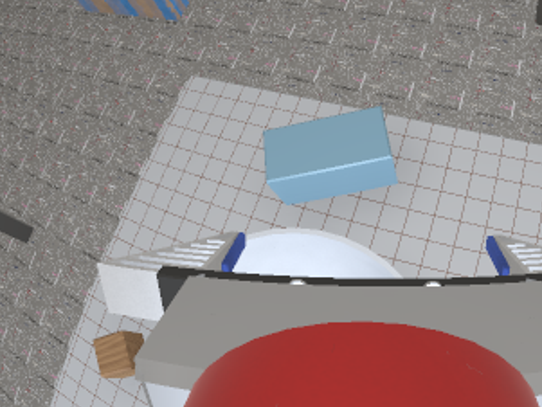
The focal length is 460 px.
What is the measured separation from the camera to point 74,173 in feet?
5.464

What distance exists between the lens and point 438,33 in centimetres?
137.1

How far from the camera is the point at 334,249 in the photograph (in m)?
0.253

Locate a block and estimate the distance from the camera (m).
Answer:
(328, 157), 0.274 m

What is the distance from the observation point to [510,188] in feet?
0.897

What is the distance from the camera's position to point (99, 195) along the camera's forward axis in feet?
5.213

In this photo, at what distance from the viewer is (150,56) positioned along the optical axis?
1748 mm
